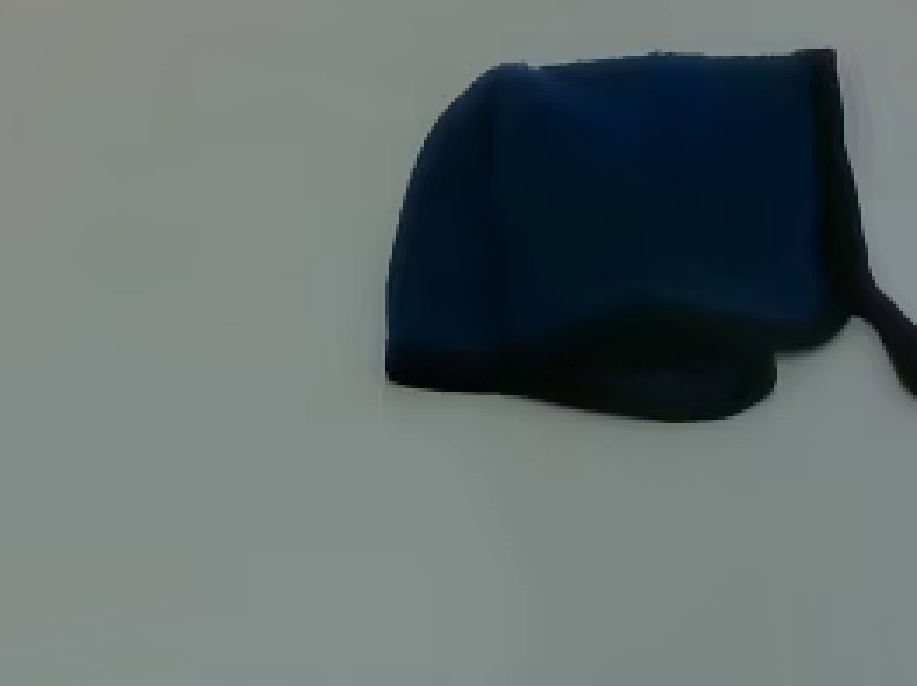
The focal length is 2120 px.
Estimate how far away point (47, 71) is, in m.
0.656
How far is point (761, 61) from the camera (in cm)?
64.7
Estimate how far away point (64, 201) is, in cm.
62.9
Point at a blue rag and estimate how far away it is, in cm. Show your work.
Location: (631, 229)
Edge pixels: (397, 245), (863, 235)
Size in the image = sqrt((863 - 397)**2 + (245 - 235)**2) = 466 px
Actual size ~ 13.4 cm
Distance = focal length * actual size / size in the image = 2120 * 13.4 / 466 = 61.0 cm
